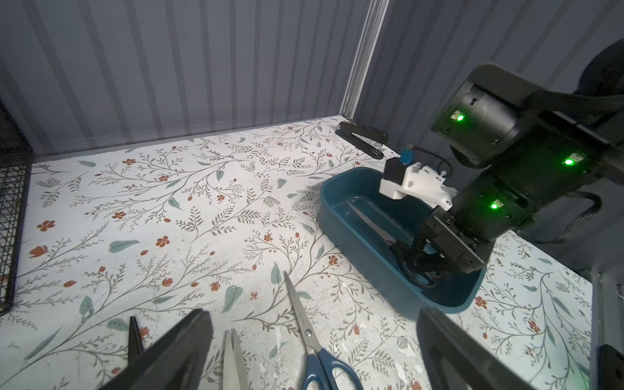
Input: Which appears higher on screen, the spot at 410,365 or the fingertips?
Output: the fingertips
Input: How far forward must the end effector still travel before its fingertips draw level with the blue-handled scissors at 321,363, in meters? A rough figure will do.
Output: ~0.07 m
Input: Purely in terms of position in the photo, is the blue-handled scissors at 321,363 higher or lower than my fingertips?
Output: lower
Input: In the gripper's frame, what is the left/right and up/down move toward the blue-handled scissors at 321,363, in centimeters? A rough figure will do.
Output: right: 1 cm, then down: 17 cm
